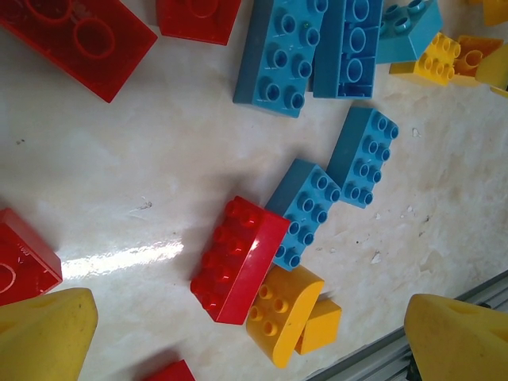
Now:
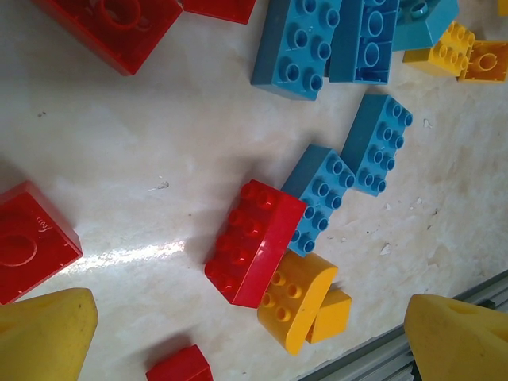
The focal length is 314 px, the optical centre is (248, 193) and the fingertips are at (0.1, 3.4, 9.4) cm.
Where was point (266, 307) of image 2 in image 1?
[254, 321]
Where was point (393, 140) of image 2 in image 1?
[379, 152]
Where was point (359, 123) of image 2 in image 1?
[345, 136]
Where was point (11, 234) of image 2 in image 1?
out of view
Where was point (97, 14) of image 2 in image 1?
[70, 46]
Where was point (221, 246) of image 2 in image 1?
[206, 263]
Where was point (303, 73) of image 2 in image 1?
[284, 92]
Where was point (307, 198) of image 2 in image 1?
[292, 214]
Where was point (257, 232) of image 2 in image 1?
[240, 250]
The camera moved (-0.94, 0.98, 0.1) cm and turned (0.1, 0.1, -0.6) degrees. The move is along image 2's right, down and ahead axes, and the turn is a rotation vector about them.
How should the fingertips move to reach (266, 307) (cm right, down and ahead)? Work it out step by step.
In image 1: (254, 321)
Lens distortion: small
With the camera's turn undone = (254, 321) rotated by (-0.1, -0.1, 0.6) degrees = (252, 322)
Shift in y = 322 - 307 = 15 px
Pixels from centre = 322 - 193 = 129 px
Depth = (focal length * move down - pixels from centre * move ahead) / shift = (314 * 0.98 - 129 * 0.1) / 15 = (307.72 - 12.9) / 15 = 294.82 / 15 = 19.7 cm
Right of the camera ~ 1.1 cm
Down from the camera ~ 7.3 cm
Offset = (right, down, depth) - fingertips = (1.1, 7.3, 19.7) - (0.1, 3.4, 9.4) = (1.0, 3.9, 10.3) cm
Between the fingers? no
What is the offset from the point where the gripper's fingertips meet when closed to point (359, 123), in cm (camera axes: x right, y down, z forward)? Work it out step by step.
In image 1: (345, 136)
Lens distortion: small
With the camera's turn undone = (345, 136) rotated by (-0.1, -0.1, 0.6) degrees = (345, 138)
Shift in y = 138 - 123 = 15 px
Pixels from centre = 138 - 193 = -55 px
Depth = (focal length * move down - pixels from centre * move ahead) / shift = (314 * 0.98 - (-55) * 0.1) / 15 = (307.72 - (-5.5)) / 15 = 313.22 / 15 = 20.9 cm
Right of the camera = (x - centre x) * depth / focal length = (359 - 248) * 20.9 / 314 = 7.4 cm
Down from the camera = (y - centre y) * depth / focal length = (123 - 193) * 20.9 / 314 = -4.7 cm
Offset = (right, down, depth) - fingertips = (7.4, -4.7, 20.9) - (0.1, 3.4, 9.4) = (7.3, -8.1, 11.5) cm
Between the fingers? no
